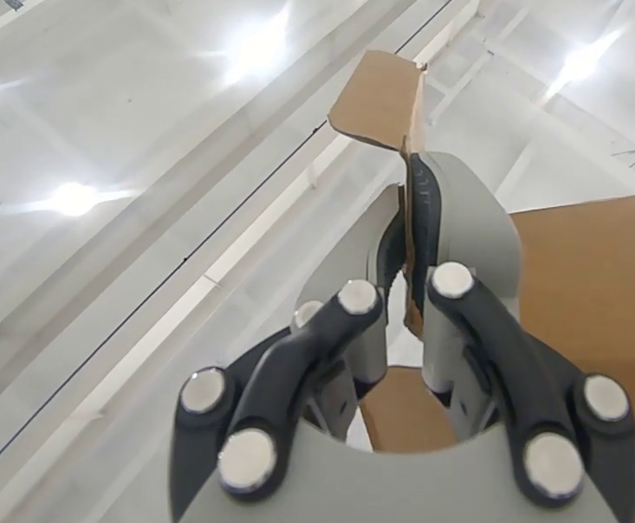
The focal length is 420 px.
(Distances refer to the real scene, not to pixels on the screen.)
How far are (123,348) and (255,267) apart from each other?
1359 mm

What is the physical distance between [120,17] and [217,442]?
5.072 m

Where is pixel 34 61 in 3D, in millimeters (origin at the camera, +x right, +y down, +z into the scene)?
(-2685, -1855, 3978)

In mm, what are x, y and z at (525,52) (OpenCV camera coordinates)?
(2297, -2273, 3971)

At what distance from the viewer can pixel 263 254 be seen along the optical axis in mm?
4509

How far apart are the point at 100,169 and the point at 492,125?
3784mm

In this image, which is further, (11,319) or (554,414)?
(11,319)

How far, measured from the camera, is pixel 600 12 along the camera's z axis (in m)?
3.795

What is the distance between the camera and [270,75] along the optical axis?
12.781ft

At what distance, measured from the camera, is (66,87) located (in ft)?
12.962

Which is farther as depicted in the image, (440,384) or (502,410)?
(440,384)

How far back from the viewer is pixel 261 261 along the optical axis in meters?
4.514

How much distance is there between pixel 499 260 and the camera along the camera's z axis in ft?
0.303

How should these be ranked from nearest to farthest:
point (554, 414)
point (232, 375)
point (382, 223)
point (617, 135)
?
point (554, 414) < point (232, 375) < point (382, 223) < point (617, 135)

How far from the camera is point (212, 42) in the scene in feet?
13.041

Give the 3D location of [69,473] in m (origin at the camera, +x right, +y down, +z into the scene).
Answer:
(-1.926, 1.650, 3.801)

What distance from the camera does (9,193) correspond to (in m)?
3.797

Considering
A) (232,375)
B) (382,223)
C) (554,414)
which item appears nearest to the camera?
(554,414)

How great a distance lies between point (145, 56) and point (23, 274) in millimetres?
2186

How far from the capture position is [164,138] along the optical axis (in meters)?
3.950

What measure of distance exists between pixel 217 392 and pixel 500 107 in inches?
182.27

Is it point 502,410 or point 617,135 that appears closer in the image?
point 502,410

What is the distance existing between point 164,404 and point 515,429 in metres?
4.063
